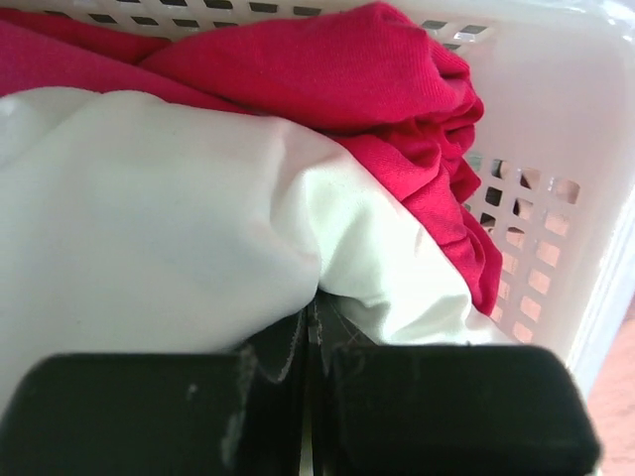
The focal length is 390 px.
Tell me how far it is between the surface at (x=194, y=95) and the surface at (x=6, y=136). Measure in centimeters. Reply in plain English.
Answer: The actual distance between the surface at (x=194, y=95) and the surface at (x=6, y=136) is close to 5.0 centimetres.
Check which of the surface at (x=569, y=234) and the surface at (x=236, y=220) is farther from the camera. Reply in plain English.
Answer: As for the surface at (x=569, y=234) and the surface at (x=236, y=220), the farther away is the surface at (x=569, y=234).
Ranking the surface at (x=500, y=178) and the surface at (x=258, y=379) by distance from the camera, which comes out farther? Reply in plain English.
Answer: For the surface at (x=500, y=178) versus the surface at (x=258, y=379), the deeper object is the surface at (x=500, y=178).
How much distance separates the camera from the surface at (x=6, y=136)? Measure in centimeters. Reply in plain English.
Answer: In this image, the depth of the surface at (x=6, y=136) is roughly 10.2 centimetres.
